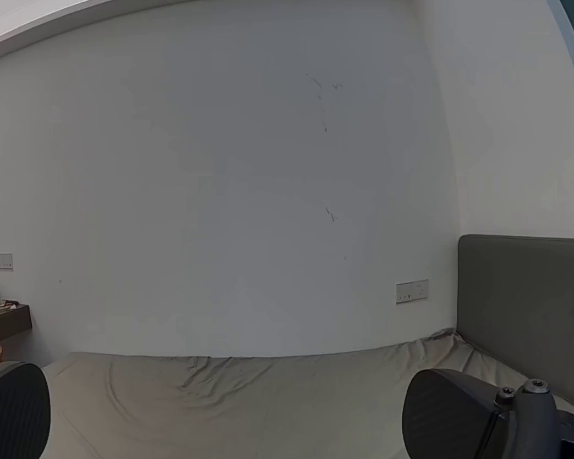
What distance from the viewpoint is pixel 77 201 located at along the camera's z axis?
1306 millimetres

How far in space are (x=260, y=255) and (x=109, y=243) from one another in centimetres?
72.6

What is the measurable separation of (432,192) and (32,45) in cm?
245.4

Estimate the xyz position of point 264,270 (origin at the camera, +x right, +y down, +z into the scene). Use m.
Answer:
(-0.096, 0.182, 1.390)

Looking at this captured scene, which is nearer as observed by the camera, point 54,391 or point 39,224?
point 54,391

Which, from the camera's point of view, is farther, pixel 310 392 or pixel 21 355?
pixel 21 355

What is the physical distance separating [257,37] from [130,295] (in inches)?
56.17

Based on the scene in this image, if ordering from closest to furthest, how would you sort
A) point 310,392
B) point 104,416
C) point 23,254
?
point 104,416, point 310,392, point 23,254

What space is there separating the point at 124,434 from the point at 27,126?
1.641m

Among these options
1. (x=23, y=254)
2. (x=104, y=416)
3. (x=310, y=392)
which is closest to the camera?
(x=104, y=416)

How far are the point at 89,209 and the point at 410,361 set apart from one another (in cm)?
164.0

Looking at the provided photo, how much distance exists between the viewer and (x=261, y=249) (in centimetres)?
138.8

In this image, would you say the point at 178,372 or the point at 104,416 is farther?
the point at 178,372

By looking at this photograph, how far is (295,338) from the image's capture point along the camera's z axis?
140.8cm

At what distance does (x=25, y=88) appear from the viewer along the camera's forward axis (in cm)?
125.2

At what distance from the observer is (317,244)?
4.618ft

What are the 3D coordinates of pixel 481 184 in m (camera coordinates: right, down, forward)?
(0.898, -0.186, 1.266)

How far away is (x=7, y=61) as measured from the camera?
4.028 ft

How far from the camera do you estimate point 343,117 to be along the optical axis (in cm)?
140.7

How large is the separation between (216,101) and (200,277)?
824 millimetres

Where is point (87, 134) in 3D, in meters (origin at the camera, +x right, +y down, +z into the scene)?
(-0.990, -0.478, 1.303)

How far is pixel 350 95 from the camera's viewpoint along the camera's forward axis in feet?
4.619

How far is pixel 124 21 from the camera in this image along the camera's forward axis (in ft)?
4.264
